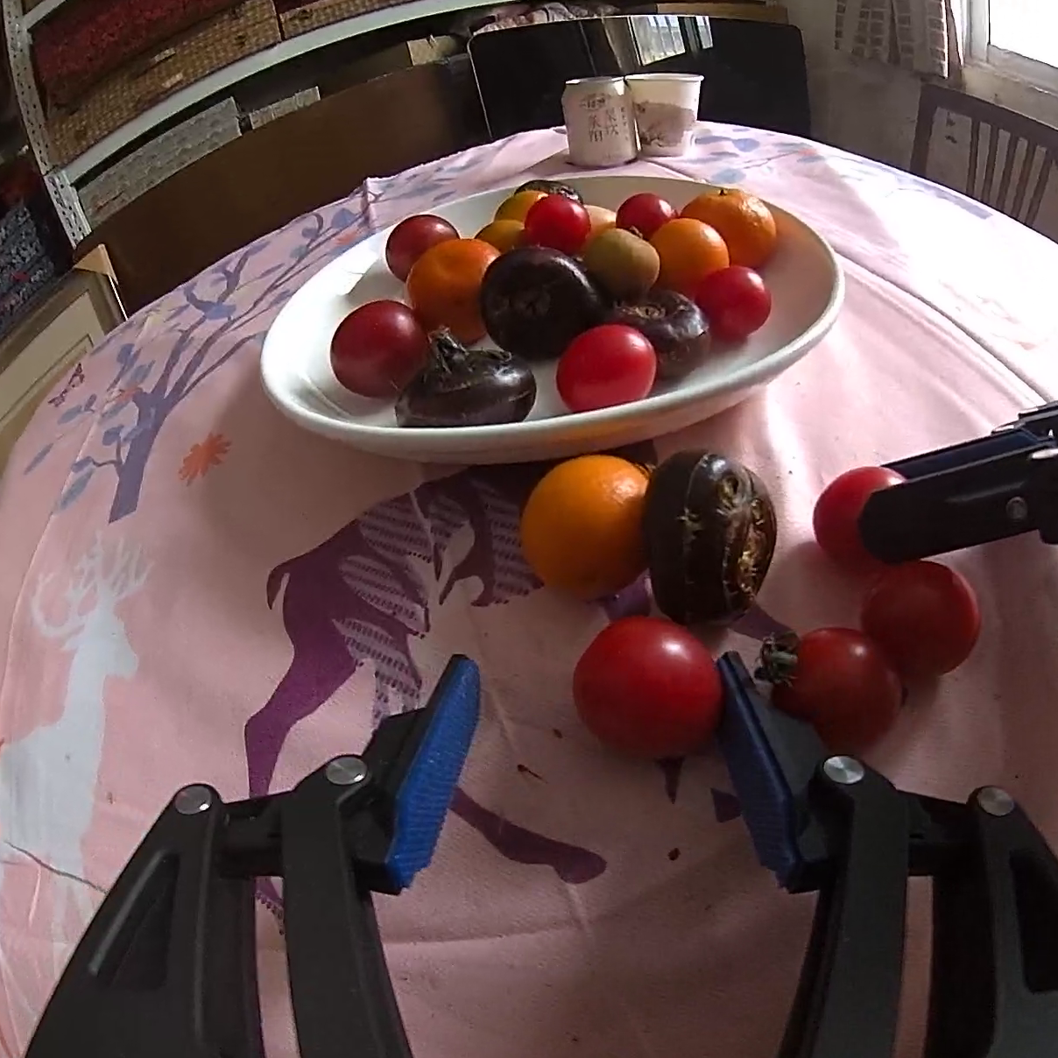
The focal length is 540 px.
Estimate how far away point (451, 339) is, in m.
0.154
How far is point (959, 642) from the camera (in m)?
0.104
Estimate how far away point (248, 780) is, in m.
0.118
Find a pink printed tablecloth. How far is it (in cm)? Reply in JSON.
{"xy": [909, 248], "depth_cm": 26.0}
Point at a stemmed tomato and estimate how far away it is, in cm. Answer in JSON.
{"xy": [839, 686], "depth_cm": 10.0}
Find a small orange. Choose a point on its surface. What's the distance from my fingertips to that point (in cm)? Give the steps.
Where the fingertips would meet: at (593, 675), depth: about 13.1 cm
Small orange: at (589, 524), depth: about 12.2 cm
Forward = object depth - fingertip depth = 12.2 - 13.1 = -0.9 cm
Right of the fingertips: about -0.1 cm
Down from the fingertips: about -3.7 cm
Straight-line distance = sqrt(forward^2 + right^2 + down^2) = sqrt((-0.9)^2 + (-0.1)^2 + (-3.7)^2) = 3.8 cm
